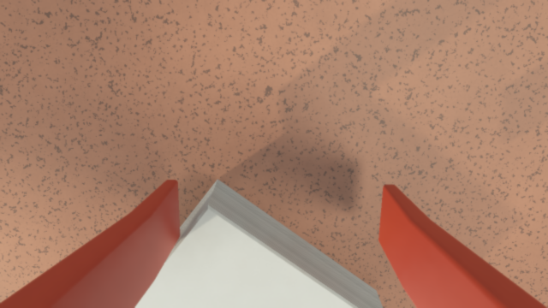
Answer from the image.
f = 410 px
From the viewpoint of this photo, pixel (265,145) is 15.1 cm away.
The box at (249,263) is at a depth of 13.7 cm.
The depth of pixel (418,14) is 13.7 cm.
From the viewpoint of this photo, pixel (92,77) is 14.4 cm away.
